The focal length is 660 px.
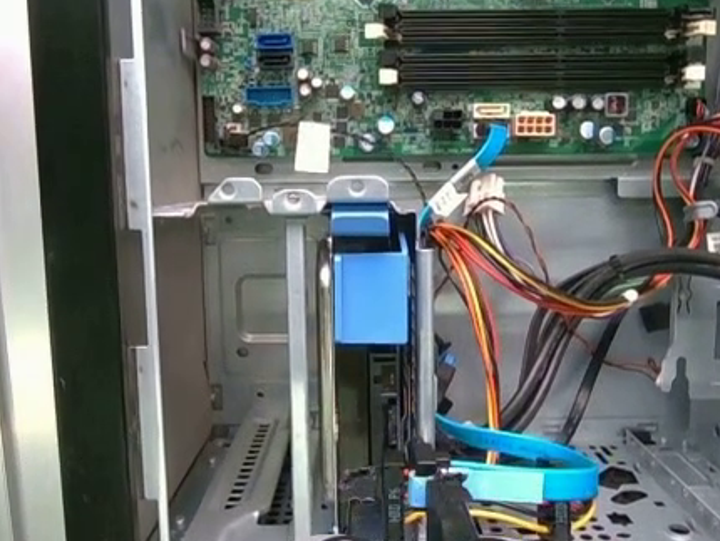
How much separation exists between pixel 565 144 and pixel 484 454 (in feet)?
0.547

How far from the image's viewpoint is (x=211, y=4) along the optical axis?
0.319 meters

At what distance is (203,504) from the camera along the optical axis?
0.847 ft

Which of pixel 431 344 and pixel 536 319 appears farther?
pixel 536 319

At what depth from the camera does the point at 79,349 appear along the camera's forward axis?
0.592ft

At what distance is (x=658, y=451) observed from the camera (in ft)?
1.154

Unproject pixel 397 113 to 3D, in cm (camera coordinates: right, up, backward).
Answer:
(1.9, 7.9, -33.0)

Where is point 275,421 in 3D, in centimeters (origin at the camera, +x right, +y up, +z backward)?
(-4.5, -8.0, -35.4)

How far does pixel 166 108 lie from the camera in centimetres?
27.9

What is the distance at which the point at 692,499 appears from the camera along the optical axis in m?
0.283

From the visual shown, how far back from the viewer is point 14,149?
1.150 ft

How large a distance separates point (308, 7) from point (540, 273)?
0.181 meters

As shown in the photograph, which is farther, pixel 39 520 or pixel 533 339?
pixel 39 520

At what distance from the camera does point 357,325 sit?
0.196 meters

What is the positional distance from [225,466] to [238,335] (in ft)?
0.273

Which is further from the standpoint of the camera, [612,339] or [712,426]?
[612,339]

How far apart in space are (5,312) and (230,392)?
13.1 centimetres
